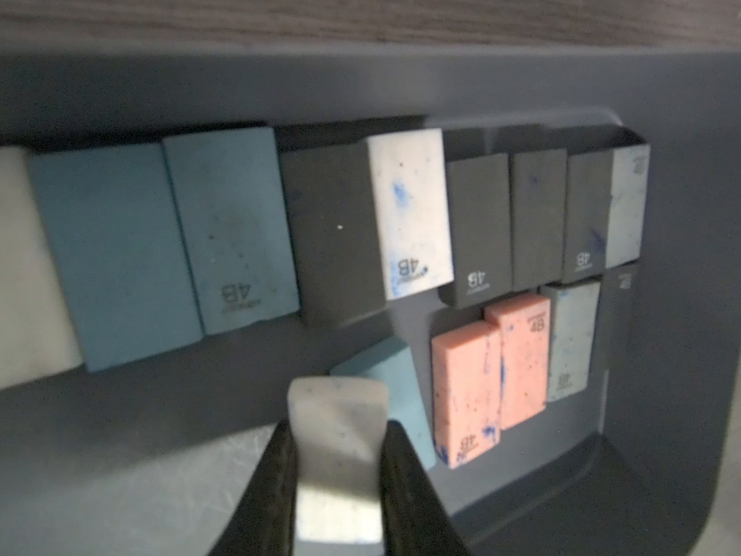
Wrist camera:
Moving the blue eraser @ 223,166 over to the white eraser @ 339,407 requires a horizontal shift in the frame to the right.
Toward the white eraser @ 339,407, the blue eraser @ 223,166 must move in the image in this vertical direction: down.
